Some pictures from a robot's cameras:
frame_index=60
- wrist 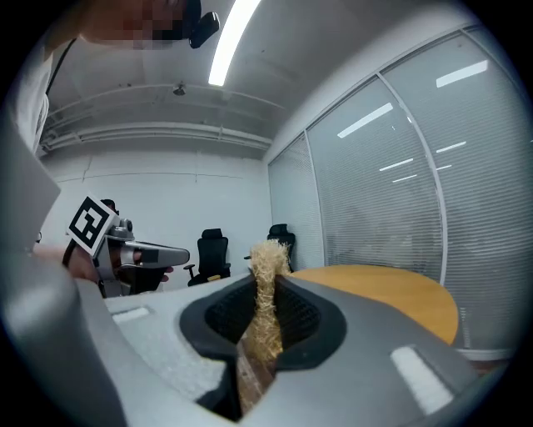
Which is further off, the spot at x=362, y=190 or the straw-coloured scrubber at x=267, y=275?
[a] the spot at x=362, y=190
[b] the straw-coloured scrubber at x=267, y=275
a
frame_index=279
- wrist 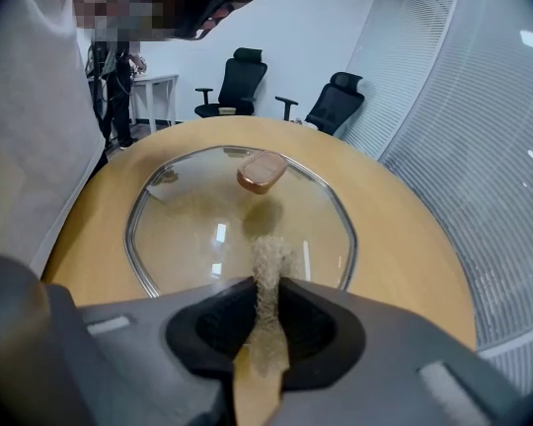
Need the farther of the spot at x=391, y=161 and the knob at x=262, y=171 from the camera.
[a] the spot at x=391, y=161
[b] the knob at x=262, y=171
a
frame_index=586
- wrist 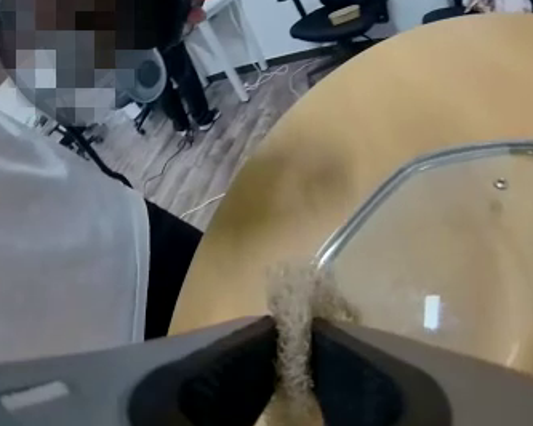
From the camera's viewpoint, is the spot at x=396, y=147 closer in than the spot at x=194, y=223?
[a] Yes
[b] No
a
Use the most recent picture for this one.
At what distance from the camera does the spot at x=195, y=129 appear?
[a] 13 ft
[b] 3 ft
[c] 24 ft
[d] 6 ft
d
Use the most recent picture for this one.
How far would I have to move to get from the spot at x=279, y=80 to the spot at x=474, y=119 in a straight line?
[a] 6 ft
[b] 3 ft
a
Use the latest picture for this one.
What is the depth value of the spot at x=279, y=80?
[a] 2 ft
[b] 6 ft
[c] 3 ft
b
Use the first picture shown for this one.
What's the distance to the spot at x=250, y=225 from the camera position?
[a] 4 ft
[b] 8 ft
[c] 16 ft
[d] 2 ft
b
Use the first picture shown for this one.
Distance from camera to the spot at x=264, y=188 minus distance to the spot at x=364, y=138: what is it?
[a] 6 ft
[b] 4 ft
a
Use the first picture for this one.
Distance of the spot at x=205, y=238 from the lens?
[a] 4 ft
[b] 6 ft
b
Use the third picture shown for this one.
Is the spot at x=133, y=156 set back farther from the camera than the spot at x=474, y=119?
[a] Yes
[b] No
a
